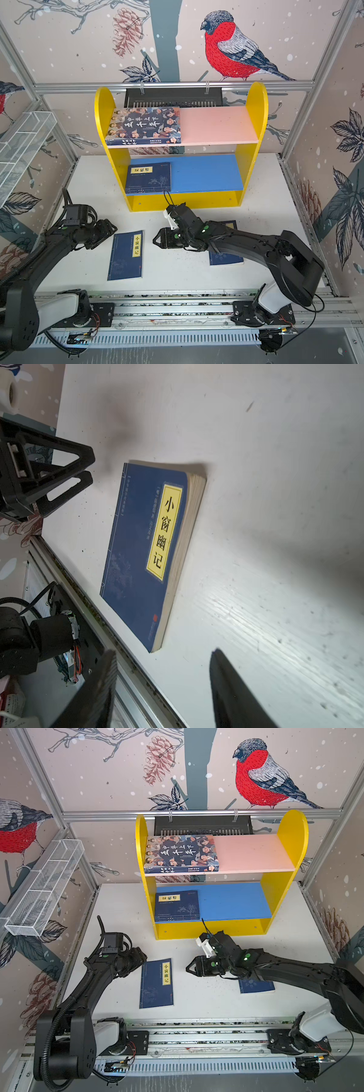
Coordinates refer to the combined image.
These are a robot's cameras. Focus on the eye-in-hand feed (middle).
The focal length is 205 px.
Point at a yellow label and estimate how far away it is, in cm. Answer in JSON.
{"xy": [164, 532], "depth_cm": 21.6}
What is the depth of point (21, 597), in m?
0.611
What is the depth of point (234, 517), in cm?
18.0
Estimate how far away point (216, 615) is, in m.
0.192
